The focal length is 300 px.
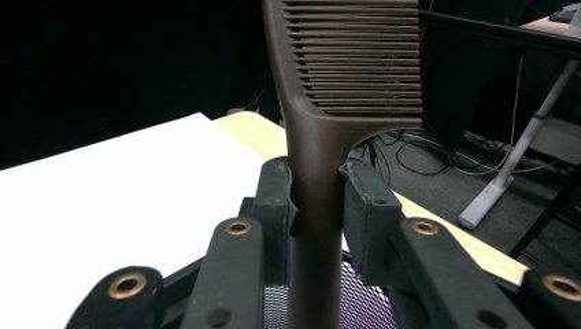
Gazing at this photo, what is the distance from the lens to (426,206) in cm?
129.4

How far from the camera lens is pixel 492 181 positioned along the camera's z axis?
1384 mm

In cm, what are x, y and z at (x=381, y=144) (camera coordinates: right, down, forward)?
(52.3, -11.5, 168.5)

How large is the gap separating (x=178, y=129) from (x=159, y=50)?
19.28 inches

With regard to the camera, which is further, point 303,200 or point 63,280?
point 63,280

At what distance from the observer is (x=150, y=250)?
25.6 cm

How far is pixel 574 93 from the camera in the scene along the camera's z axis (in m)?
1.118

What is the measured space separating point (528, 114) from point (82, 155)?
1707 millimetres

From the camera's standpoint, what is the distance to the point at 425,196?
1.343 meters

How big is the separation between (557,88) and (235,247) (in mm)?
1451

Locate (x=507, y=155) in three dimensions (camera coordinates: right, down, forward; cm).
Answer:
(111.9, -4.8, 151.1)

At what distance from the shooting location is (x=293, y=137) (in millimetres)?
90

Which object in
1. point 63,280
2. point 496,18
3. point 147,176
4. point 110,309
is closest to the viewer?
point 110,309

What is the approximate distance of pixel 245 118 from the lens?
0.499 meters

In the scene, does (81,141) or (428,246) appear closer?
(428,246)

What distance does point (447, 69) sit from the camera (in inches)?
54.76

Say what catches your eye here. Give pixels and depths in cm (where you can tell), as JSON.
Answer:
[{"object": "black mesh cup", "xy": [363, 305]}, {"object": "comb", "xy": [343, 67], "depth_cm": 8.7}]

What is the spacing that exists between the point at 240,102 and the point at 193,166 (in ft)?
3.151
